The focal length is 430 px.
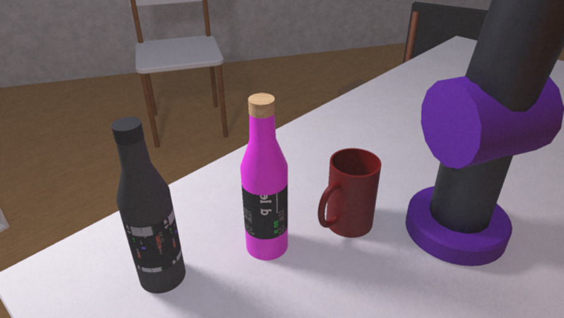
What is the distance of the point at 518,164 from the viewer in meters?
0.778

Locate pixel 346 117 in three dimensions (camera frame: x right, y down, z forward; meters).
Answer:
(0.139, -0.090, 0.931)

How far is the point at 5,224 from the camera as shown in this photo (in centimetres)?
184.2

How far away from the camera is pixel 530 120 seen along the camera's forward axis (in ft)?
1.590

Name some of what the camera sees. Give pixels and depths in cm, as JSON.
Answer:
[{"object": "mug", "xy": [350, 192], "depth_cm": 58.4}, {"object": "bottle", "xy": [264, 183], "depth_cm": 52.1}]

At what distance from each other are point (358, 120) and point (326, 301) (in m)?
0.471

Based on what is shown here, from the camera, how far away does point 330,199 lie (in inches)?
24.26

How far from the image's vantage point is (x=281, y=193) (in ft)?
1.772

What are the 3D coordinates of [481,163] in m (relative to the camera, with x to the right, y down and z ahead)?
(0.239, 0.005, 0.517)

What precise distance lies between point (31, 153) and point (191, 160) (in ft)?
2.907

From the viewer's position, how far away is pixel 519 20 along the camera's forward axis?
420mm

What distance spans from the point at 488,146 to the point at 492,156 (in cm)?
2.7

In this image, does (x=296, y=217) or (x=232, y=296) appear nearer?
(x=232, y=296)

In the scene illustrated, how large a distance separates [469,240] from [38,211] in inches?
75.59

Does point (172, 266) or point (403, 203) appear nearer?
point (172, 266)

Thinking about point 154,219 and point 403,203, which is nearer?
point 154,219

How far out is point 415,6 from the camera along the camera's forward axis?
1613 mm

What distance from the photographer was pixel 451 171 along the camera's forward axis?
0.554m
